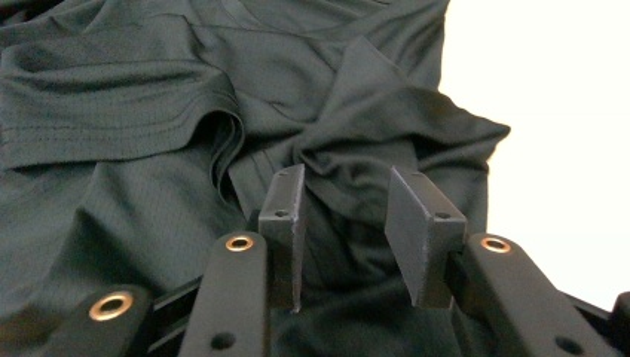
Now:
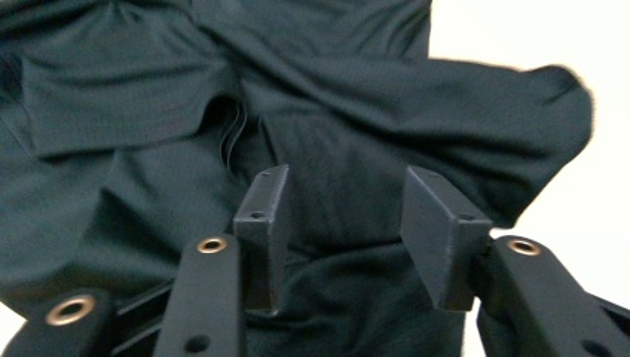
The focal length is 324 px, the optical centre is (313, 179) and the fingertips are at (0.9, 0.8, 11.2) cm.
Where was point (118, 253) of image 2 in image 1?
[87, 290]
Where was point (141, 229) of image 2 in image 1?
[119, 258]
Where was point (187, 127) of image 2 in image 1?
[176, 141]
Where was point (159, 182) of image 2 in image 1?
[142, 202]
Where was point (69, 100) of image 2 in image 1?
[47, 104]
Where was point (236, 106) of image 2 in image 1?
[231, 120]
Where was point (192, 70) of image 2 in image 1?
[184, 76]
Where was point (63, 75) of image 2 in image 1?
[41, 75]
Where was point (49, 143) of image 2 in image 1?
[21, 152]
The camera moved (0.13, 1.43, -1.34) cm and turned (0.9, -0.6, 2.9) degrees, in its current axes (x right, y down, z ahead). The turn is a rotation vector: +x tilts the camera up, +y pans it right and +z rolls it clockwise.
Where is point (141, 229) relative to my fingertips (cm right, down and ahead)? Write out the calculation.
Match in image 1: (119, 258)
Lens distortion: small
Corrected for the turn = (119, 258) rotated by (-0.9, 0.6, -2.9) degrees = (127, 273)
Parallax in y = 273 − 229 = 44 px
Pixels from centre = 273 − 179 = 94 px
Depth = (focal length × move down − pixels from centre × move ahead) / parallax = (324 × 1.43 − 94 × (-1.34)) / 44 = (463.32 − (-125.96)) / 44 = 589.28 / 44 = 13.4 cm
Right of the camera = (x − centre x) × depth / focal length = (141 − 313) × 13.4 / 324 = -7.1 cm
Down from the camera = (y − centre y) × depth / focal length = (229 − 179) × 13.4 / 324 = 2.1 cm
Offset = (right, down, depth) − fingertips = (-7.1, 2.1, 13.4) − (0.9, 0.8, 11.2) = (-8.0, 1.3, 2.2) cm
Between the fingers? no
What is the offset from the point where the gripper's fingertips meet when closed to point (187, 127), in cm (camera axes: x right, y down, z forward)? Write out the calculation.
Match in image 1: (176, 141)
Lens distortion: small
Corrected for the turn = (176, 141) rotated by (-0.9, 0.6, -2.9) degrees = (179, 153)
Parallax in y = 153 − 127 = 26 px
Pixels from centre = 153 − 179 = -26 px
Depth = (focal length × move down − pixels from centre × move ahead) / parallax = (324 × 1.43 − (-26) × (-1.34)) / 26 = (463.32 − 34.84) / 26 = 428.48 / 26 = 16.5 cm
Right of the camera = (x − centre x) × depth / focal length = (187 − 313) × 16.5 / 324 = -6.4 cm
Down from the camera = (y − centre y) × depth / focal length = (127 − 179) × 16.5 / 324 = -2.6 cm
Offset = (right, down, depth) − fingertips = (-6.4, -2.6, 16.5) − (0.9, 0.8, 11.2) = (-7.3, -3.4, 5.3) cm
Between the fingers? no
